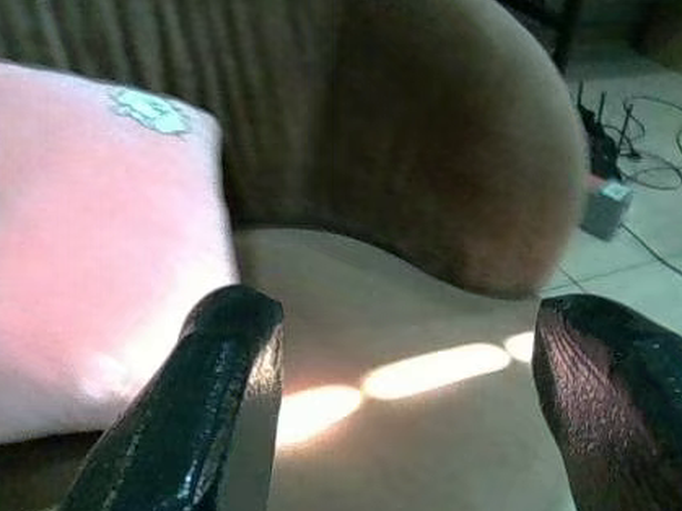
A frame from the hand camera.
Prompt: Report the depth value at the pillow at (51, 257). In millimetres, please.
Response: 495 mm

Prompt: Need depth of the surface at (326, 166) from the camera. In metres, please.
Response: 0.816 m

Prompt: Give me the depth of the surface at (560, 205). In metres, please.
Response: 0.715 m

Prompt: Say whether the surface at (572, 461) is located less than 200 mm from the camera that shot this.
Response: yes

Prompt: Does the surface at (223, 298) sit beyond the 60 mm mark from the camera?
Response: yes

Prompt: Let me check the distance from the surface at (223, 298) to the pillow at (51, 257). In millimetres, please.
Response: 449 mm

